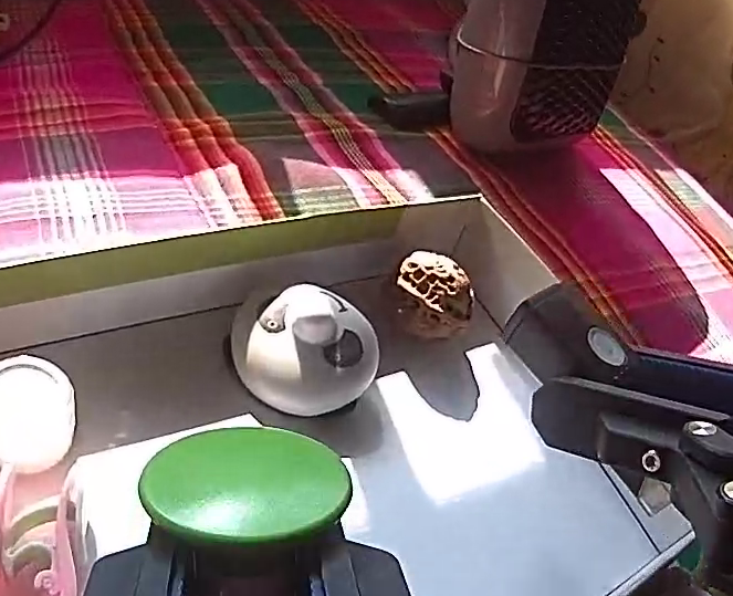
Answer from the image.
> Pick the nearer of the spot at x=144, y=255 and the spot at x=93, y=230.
the spot at x=144, y=255
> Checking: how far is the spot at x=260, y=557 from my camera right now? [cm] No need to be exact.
9 centimetres
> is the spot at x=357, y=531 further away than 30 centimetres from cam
no
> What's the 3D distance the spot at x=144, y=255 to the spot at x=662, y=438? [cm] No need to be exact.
15 centimetres
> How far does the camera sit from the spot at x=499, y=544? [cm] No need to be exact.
19 centimetres
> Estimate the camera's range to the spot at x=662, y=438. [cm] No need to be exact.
14 centimetres
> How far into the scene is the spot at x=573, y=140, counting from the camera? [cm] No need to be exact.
39 centimetres
